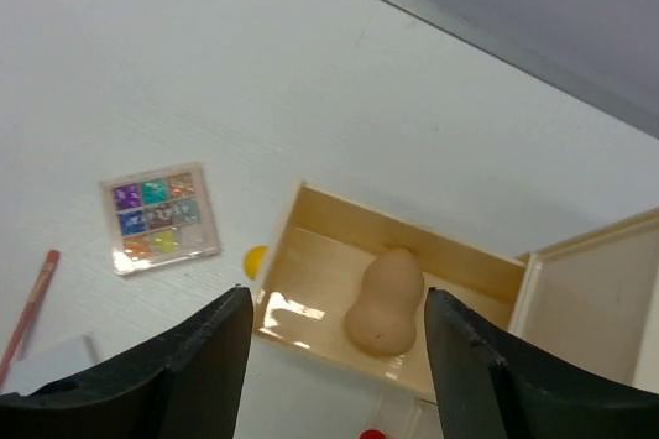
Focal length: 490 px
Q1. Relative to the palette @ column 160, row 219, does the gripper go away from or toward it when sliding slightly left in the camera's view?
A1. Toward.

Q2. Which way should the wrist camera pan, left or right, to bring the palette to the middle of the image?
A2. Left.

